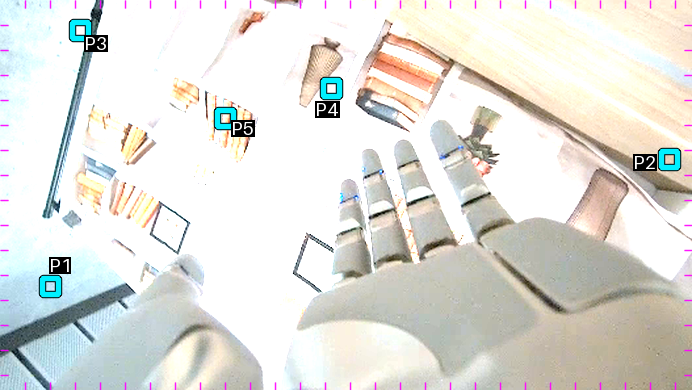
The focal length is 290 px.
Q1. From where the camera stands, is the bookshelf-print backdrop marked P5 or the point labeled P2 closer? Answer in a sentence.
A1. In this photo, of the bookshelf-print backdrop marked P5 and the point labeled P2, the one closer to the camera is the point labeled P2.

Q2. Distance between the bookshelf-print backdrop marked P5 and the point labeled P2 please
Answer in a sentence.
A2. The real-world distance between the bookshelf-print backdrop marked P5 and the point labeled P2 is approximately 0.760 meters.

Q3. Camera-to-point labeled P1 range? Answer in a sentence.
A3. The point labeled P1 has a depth from the camera of 1.211 meters.

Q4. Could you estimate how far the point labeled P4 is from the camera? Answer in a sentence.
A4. The distance from the camera to the point labeled P4 is 0.575 meters.

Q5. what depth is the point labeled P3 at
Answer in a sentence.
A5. Looking through the camera, the point labeled P3 is about 0.837 meters away.

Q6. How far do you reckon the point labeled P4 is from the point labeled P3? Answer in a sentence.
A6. The distance of the point labeled P4 from the point labeled P3 is about 0.810 meters.

